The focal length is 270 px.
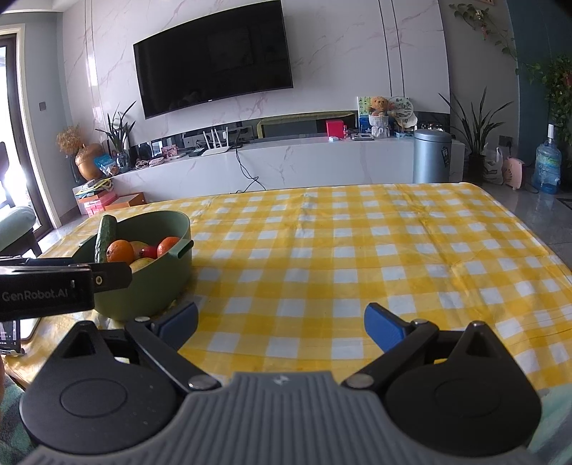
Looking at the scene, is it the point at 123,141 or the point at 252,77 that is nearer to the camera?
the point at 252,77

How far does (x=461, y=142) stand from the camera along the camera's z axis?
58.29 inches

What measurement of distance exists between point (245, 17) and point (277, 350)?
1991 millimetres

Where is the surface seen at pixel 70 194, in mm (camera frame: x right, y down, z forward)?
(-2260, -491, 2170)

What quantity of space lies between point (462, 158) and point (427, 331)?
6.512 feet

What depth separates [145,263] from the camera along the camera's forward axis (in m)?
0.301

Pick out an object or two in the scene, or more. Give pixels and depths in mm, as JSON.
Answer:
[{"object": "green bowl", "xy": [161, 283], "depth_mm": 280}]

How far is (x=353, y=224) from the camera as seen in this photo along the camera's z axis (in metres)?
0.447

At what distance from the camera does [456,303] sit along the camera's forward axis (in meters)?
0.255

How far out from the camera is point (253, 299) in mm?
317

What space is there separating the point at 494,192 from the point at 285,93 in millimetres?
1663

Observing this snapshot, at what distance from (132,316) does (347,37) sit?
2.017 m

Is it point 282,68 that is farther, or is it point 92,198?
point 92,198

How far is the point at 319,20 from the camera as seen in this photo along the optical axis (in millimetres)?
1396

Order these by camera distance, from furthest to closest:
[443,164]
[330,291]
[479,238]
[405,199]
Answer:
1. [443,164]
2. [405,199]
3. [479,238]
4. [330,291]

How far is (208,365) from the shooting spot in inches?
9.38

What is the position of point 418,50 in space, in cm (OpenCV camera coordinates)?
(99.2, -138.5, 139.1)

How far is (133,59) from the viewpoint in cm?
161.7
